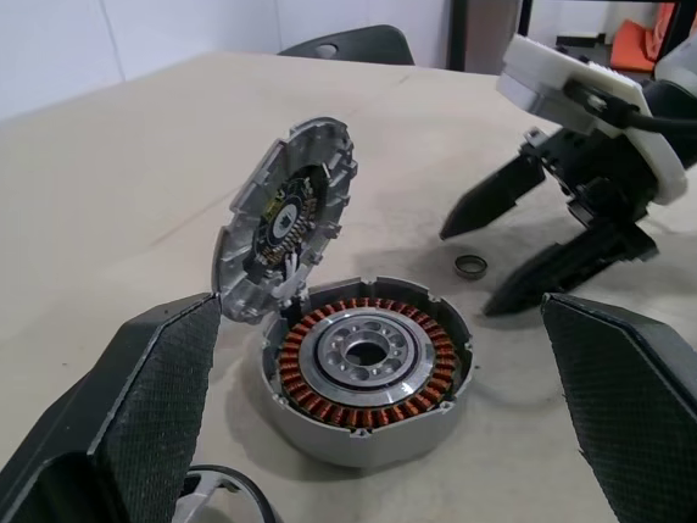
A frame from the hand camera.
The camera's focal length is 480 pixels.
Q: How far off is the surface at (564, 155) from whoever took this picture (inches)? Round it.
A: Around 10 in
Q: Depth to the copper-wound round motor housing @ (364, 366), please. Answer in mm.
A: Around 193 mm
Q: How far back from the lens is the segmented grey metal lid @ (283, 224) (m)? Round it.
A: Around 0.19 m
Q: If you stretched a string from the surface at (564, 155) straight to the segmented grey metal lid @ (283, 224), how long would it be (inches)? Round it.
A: Around 6 in
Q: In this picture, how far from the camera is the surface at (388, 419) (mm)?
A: Around 179 mm
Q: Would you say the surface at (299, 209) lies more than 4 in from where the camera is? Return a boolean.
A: True
